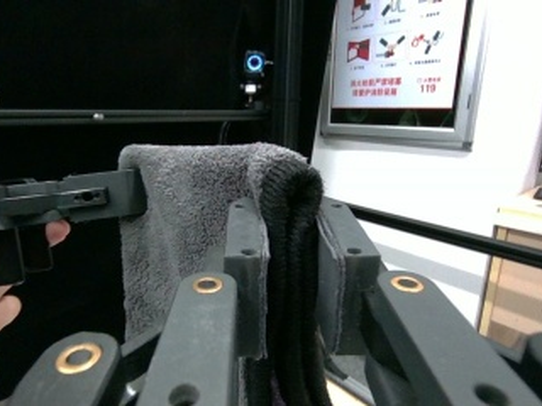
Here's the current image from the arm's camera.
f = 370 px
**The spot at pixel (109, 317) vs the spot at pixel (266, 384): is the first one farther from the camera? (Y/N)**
Y

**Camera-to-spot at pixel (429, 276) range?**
1443 mm

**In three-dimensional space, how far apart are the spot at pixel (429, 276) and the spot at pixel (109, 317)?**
1223 mm

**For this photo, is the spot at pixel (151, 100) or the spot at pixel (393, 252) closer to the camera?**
the spot at pixel (151, 100)

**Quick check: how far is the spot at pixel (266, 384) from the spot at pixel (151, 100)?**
1211 mm

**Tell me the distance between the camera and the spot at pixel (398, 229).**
1166 mm

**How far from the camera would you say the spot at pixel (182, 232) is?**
159 mm

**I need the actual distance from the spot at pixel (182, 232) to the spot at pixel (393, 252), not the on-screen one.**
1500 mm

